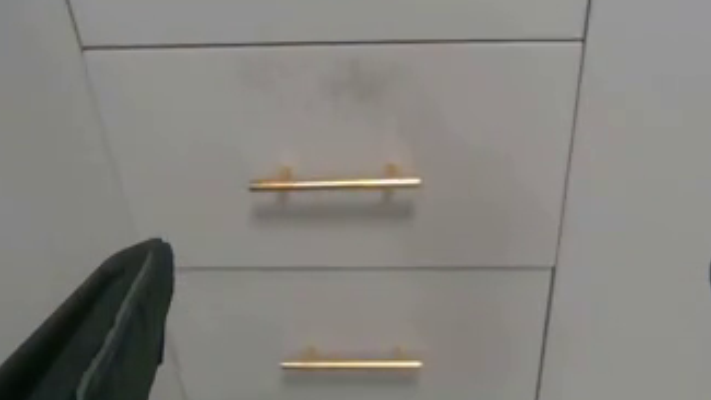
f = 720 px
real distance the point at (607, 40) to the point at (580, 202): 15.7 cm
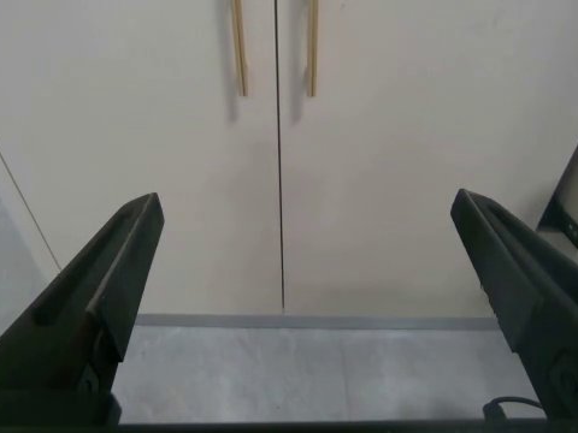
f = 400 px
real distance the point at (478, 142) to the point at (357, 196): 17.9 cm
